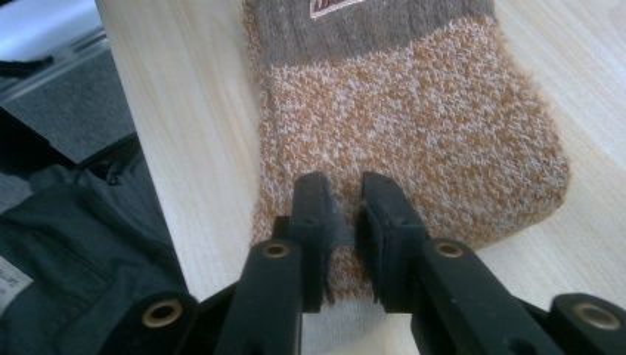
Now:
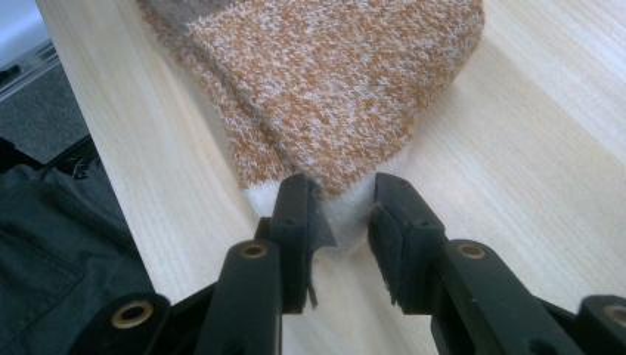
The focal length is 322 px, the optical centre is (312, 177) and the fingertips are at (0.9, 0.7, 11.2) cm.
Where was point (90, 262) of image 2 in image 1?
[121, 270]
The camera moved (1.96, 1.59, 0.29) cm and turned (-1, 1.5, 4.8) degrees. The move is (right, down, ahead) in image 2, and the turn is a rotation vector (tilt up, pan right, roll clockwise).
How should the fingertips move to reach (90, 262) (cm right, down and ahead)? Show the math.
In image 1: (121, 270)
Lens distortion: small
Without the rotation = (121, 270) rotated by (1, -1.5, -4.8) degrees = (119, 281)
Parallax in x = 119 - 90 = 29 px
Pixels from centre = 119 - 312 = -193 px
Depth = (focal length * move right - pixels from centre * move ahead) / parallax = (322 * 1.96 - (-193) * 0.29) / 29 = (631.12 - (-55.97)) / 29 = 687.09 / 29 = 23.7 cm
Right of the camera: about -16.5 cm
Down from the camera: about 6.3 cm
From the fingertips = (right, down, depth) - fingertips = (-16.5, 6.3, 23.7) - (0.9, 0.7, 11.2) = (-17.4, 5.6, 12.5) cm
Is that point where the fingertips would close? no
